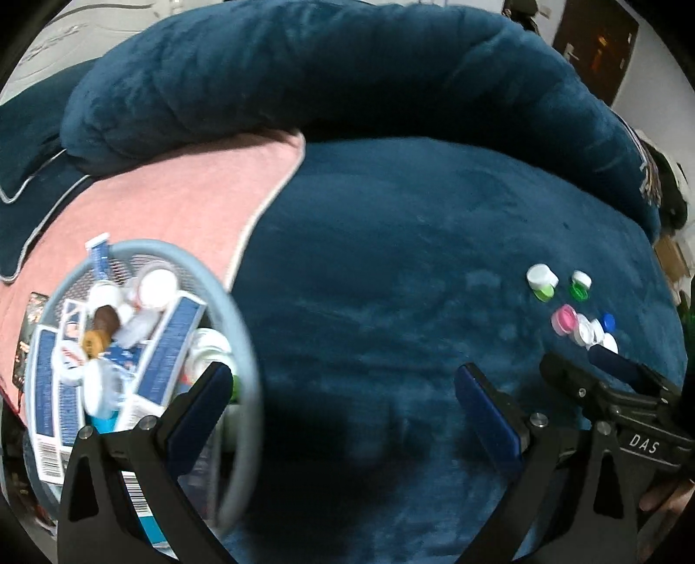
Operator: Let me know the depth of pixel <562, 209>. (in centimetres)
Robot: Around 37.7 centimetres.
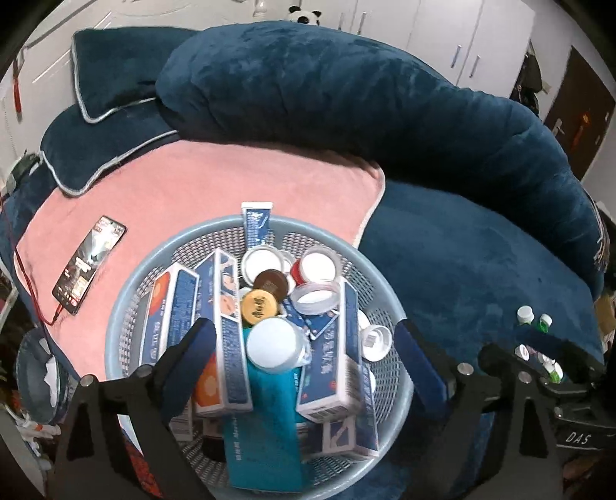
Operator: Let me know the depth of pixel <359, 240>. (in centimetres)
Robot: Around 33.3 centimetres.
